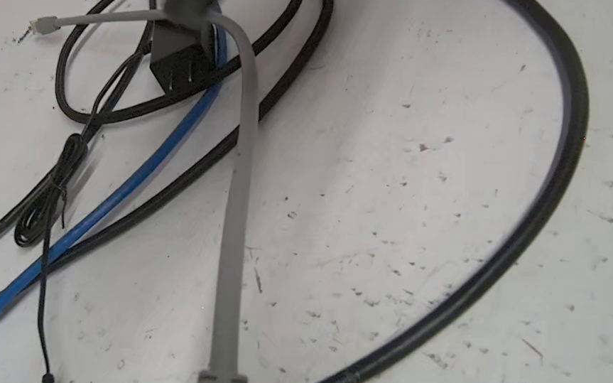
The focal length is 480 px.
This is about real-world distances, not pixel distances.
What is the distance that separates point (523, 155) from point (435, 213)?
39mm

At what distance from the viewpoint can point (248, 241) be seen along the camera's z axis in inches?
8.31

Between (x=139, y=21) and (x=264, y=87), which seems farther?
(x=139, y=21)

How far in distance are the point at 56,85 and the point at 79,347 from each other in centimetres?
20.5

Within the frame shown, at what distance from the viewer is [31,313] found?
221 millimetres

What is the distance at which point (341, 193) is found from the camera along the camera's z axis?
0.21m

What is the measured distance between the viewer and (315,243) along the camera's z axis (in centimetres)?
20.2

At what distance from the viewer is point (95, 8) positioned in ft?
1.28

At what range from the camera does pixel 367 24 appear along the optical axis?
0.903 feet

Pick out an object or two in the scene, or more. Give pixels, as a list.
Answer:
- grey cable (234, 222)

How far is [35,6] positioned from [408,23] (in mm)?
407

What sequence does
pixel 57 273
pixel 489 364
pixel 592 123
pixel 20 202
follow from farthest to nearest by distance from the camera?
pixel 20 202 > pixel 57 273 > pixel 592 123 > pixel 489 364

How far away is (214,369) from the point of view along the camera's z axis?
0.10m

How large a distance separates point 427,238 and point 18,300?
201 mm

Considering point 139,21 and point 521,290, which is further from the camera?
point 139,21

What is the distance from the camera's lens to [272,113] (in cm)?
25.7

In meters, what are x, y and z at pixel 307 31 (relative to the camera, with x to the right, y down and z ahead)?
(-0.002, -0.088, 0.289)

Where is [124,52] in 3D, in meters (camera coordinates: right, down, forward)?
(-0.140, -0.100, 0.347)
